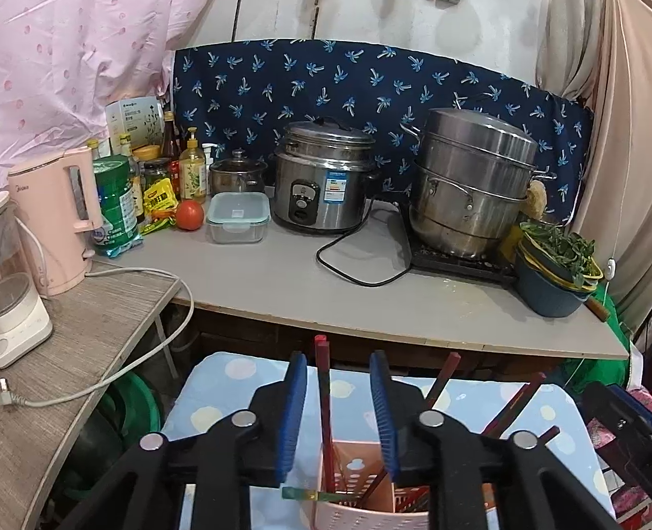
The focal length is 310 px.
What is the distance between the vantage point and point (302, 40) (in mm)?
764

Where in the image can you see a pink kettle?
(58,218)

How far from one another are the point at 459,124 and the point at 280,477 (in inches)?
25.99

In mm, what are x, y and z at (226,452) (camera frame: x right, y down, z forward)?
(-24, 45, 63)

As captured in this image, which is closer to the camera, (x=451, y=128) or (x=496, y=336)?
(x=496, y=336)

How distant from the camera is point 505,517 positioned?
1.78 inches

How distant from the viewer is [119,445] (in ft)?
1.529

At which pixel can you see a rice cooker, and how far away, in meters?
[322, 187], 0.702 meters

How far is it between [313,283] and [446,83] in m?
0.723

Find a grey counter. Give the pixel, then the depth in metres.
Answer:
(286, 279), 0.609 metres

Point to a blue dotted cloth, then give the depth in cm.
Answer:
(194,405), 38.3 cm

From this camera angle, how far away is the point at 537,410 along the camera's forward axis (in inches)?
15.74

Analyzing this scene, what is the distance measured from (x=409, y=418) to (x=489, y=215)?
2.074ft

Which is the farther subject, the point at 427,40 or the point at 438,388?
the point at 427,40

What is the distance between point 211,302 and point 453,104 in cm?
85.9

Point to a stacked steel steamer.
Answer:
[474, 182]

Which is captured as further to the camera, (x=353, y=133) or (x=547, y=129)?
(x=547, y=129)

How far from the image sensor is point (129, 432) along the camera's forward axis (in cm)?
50.5

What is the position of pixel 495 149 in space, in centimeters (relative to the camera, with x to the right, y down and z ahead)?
(33.5, -23.5, 52.8)

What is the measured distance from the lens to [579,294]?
52.0 cm

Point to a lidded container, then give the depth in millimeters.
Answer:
(238,215), 680 millimeters

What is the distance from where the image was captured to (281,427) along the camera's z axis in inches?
2.98

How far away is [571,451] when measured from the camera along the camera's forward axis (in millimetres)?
316
